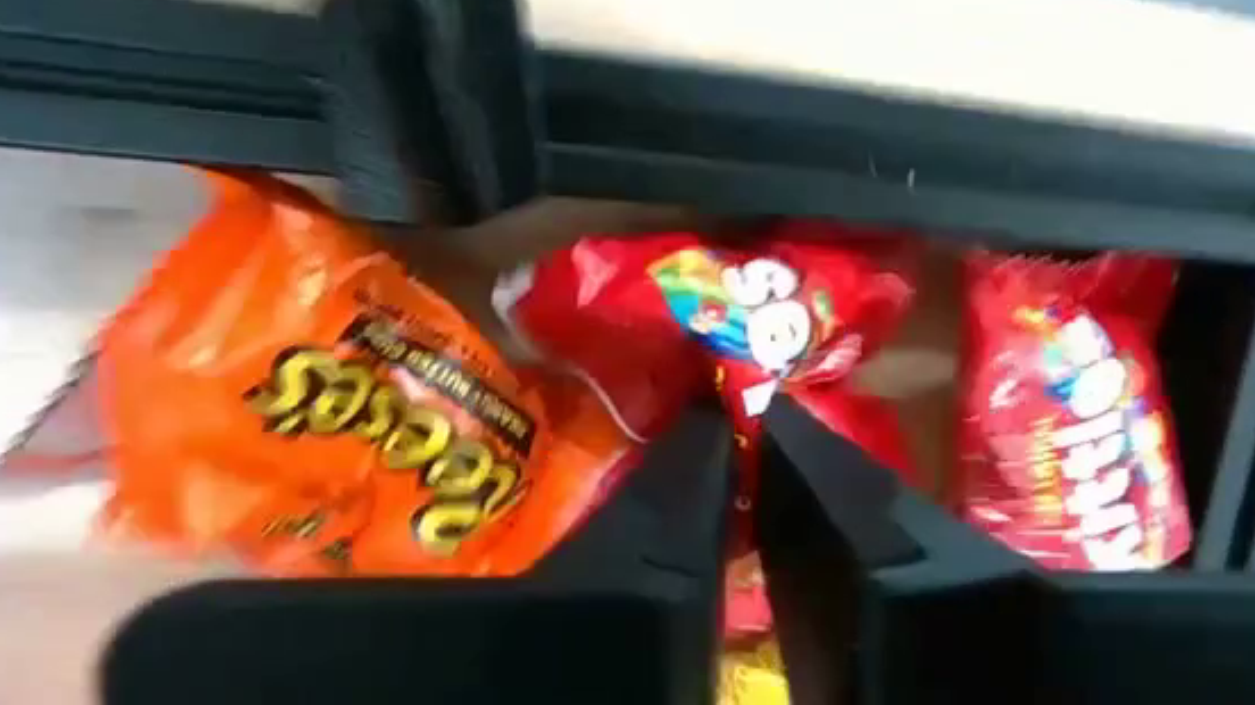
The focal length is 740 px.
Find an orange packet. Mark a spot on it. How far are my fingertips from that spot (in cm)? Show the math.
Where the fingertips would meet: pixel (747, 421), depth ≈ 10.9 cm
Orange packet: pixel (335, 440), depth ≈ 9.7 cm
Forward = object depth − fingertip depth = 9.7 − 10.9 = -1.2 cm
Right of the fingertips ≈ -5.6 cm
Down from the fingertips ≈ 0.1 cm
Straight-line distance = √(forward² + right² + down²) = √((-1.2)² + (-5.6)² + 0.1²) = 5.7 cm
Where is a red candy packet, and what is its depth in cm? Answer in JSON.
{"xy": [1067, 446], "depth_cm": 13.0}
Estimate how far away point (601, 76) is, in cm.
10.2
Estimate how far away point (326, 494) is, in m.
0.099
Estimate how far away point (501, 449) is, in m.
0.108
